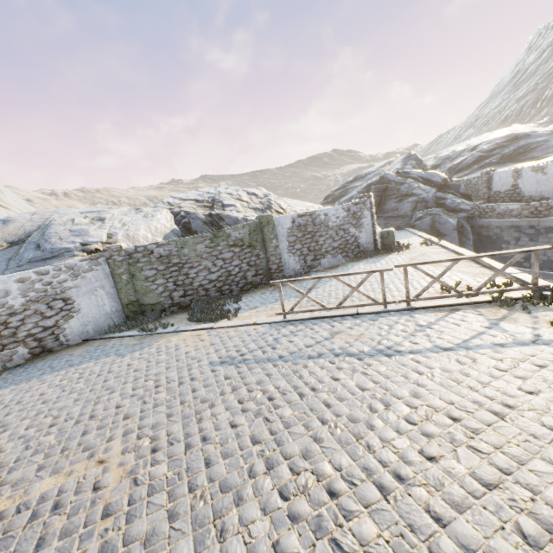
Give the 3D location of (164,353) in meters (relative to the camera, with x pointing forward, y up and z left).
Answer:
(7.81, -2.18, 3.16)

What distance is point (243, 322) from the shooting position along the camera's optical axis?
880cm

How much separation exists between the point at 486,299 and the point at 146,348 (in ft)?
31.4

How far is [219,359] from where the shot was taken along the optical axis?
687cm

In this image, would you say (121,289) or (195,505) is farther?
(121,289)

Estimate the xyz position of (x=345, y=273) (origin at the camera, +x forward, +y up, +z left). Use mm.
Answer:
(7703, 84, -1914)

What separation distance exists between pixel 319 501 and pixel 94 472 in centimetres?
340

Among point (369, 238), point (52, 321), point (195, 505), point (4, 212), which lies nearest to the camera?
point (195, 505)

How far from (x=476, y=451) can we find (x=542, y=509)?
702mm

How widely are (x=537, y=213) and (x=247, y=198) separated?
18.6m

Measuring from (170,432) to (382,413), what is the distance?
3.47 meters

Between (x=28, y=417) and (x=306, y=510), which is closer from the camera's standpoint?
(x=306, y=510)

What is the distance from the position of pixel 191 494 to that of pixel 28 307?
952 cm

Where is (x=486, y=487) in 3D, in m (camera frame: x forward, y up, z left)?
(2.92, -2.23, -2.22)

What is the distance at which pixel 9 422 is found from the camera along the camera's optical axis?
5.91m

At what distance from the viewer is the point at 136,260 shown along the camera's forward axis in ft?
35.8

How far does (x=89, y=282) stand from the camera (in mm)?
10320

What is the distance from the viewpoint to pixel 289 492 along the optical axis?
10.8 ft

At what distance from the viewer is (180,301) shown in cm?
1173

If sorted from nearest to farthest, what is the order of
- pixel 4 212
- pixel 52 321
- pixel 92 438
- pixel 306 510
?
pixel 306 510 → pixel 92 438 → pixel 52 321 → pixel 4 212

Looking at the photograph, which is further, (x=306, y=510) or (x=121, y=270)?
(x=121, y=270)

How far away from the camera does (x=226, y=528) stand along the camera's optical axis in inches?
119

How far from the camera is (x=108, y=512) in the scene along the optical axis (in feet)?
11.4
